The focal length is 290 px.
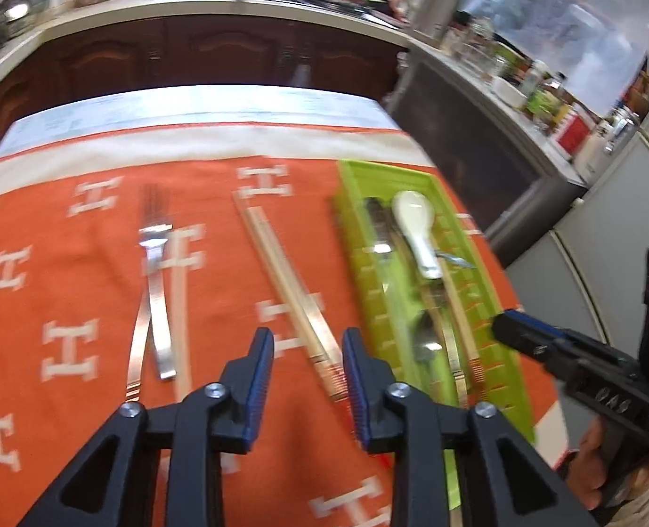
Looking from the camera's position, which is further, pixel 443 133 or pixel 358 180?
pixel 443 133

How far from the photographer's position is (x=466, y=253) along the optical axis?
0.836 ft

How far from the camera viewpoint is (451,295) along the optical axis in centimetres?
26.5

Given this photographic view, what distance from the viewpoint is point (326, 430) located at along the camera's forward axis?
0.17 m

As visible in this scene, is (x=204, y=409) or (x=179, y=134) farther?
(x=179, y=134)

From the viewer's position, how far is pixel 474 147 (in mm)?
641

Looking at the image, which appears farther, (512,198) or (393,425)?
(512,198)

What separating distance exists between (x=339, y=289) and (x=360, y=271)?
0.076ft

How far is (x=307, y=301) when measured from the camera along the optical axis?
0.725 feet

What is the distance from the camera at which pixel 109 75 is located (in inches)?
18.20

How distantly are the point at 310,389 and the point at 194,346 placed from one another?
8.5 centimetres

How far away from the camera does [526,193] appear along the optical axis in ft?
1.75

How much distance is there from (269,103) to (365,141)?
0.502 ft

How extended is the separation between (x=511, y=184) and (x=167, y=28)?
90.9 cm

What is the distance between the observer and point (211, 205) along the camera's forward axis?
24.2 centimetres

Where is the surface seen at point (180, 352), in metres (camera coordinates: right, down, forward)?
(-0.096, 0.060, 0.171)

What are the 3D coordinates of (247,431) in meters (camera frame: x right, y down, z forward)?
(-0.020, 0.047, 0.069)

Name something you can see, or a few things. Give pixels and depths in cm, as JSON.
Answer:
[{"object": "fork", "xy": [154, 262], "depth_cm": 19.7}]
